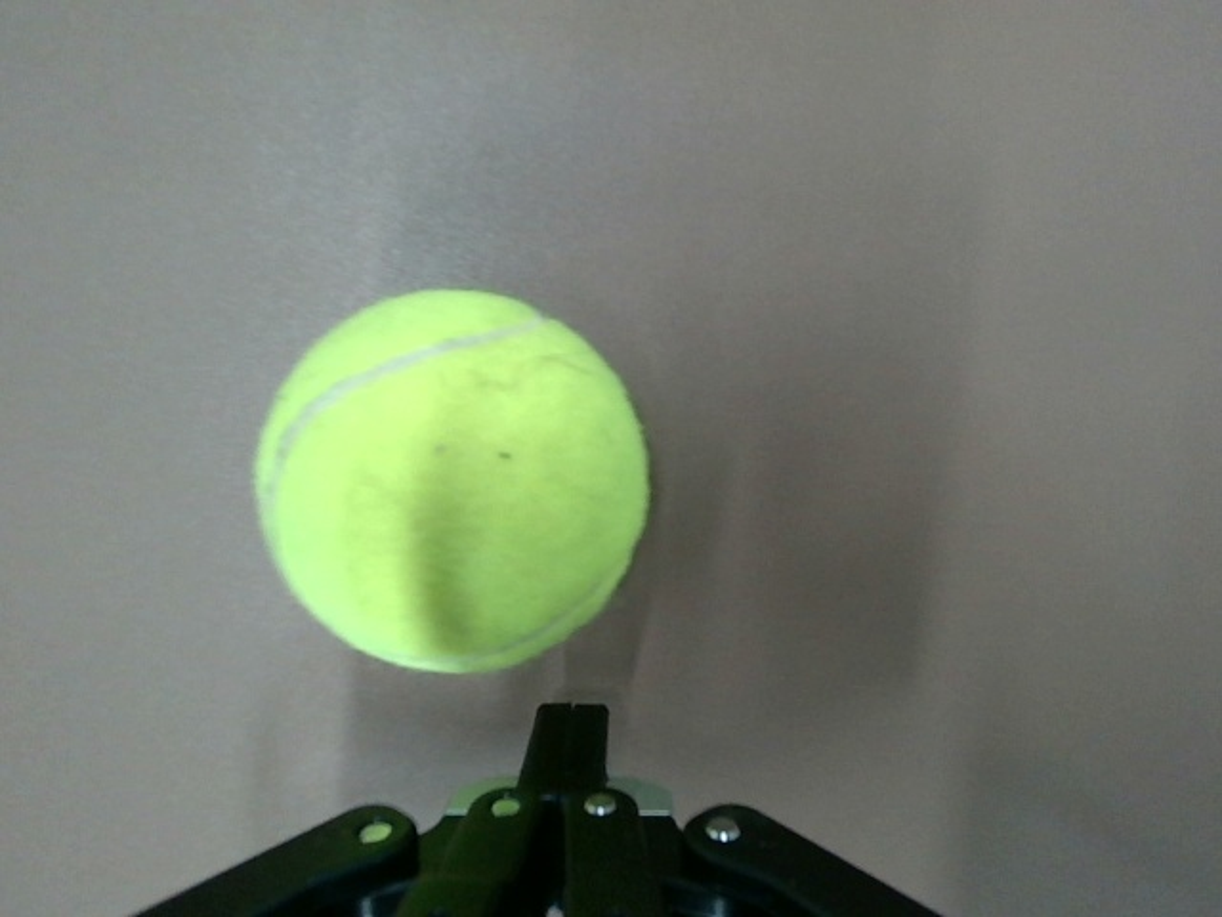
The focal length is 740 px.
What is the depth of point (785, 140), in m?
0.162
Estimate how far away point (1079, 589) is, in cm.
17.6
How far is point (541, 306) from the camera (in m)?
0.160
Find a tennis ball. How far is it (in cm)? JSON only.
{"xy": [451, 467], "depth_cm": 10.5}
